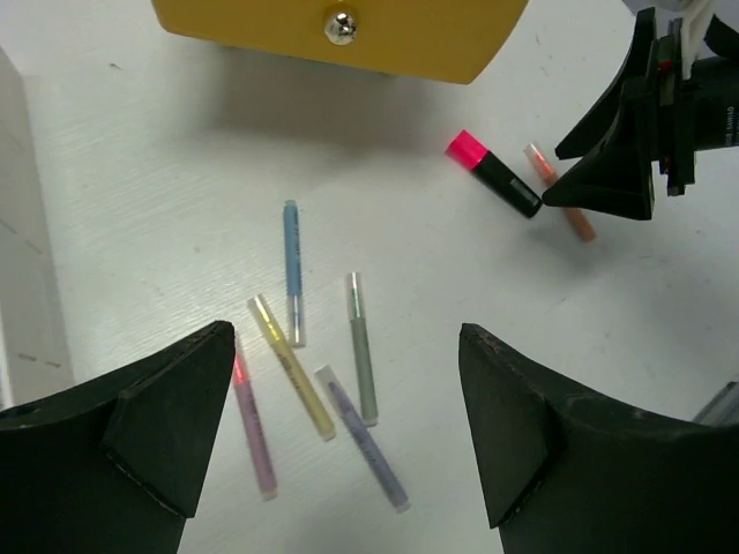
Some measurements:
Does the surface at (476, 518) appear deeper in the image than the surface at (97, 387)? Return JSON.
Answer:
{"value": true}
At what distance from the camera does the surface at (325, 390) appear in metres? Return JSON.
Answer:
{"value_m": 0.341}
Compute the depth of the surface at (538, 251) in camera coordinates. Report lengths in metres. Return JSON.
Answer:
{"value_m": 0.426}
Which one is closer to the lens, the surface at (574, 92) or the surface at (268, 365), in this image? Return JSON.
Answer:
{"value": "surface at (268, 365)"}
